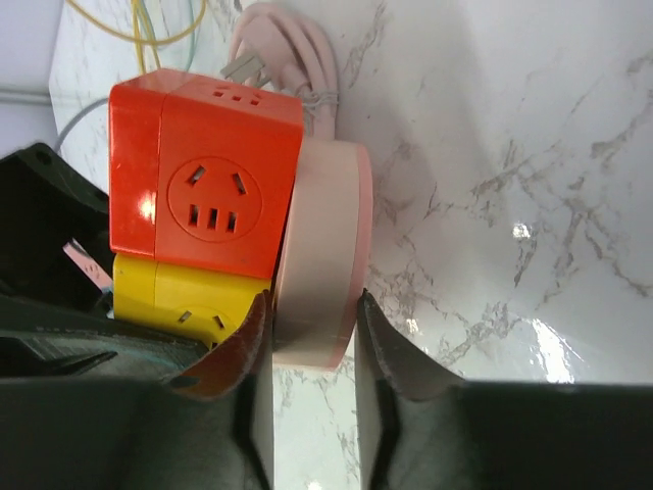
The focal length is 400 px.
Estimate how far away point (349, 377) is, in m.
0.233
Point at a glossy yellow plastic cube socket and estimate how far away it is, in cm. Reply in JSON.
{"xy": [187, 301], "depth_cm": 15.1}
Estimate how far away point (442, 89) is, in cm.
16.4
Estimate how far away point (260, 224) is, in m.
0.135
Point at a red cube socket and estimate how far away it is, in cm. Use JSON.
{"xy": [205, 148], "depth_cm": 12.3}
